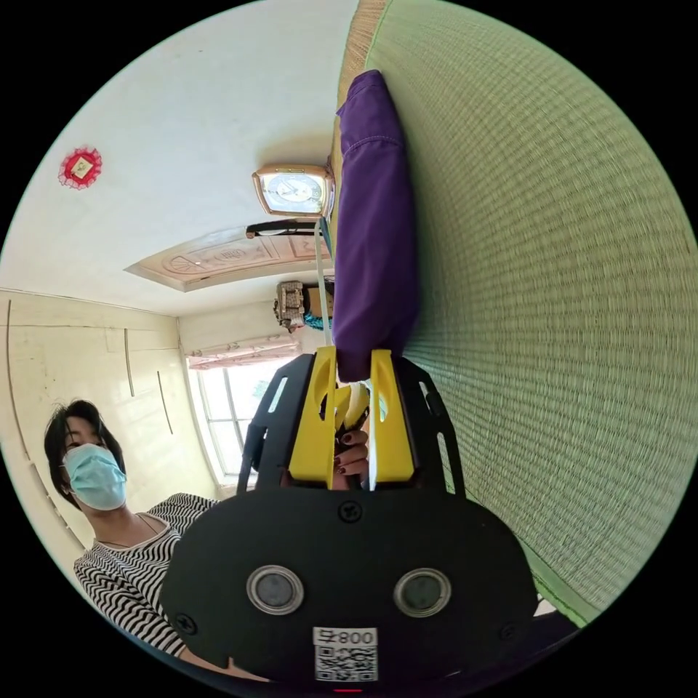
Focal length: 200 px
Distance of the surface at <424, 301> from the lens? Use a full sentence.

From where the picture was taken, the surface at <424, 301> is about 0.177 meters away.

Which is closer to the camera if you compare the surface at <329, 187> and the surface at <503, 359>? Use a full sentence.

Of the surface at <329, 187> and the surface at <503, 359>, the camera is closer to the surface at <503, 359>.

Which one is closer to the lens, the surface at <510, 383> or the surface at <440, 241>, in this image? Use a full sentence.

The nearer to the camera, of the surface at <510, 383> and the surface at <440, 241>, is the surface at <510, 383>.

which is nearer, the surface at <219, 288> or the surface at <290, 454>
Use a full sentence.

In the depth comparison of the surface at <219, 288> and the surface at <290, 454>, the closer one is the surface at <290, 454>.

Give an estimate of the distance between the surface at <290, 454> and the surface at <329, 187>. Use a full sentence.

Going straight from the surface at <290, 454> to the surface at <329, 187> covers 0.868 meters.

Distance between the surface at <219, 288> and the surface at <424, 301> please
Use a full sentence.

Taking depth into account, the surface at <219, 288> and the surface at <424, 301> are 2.190 meters apart.

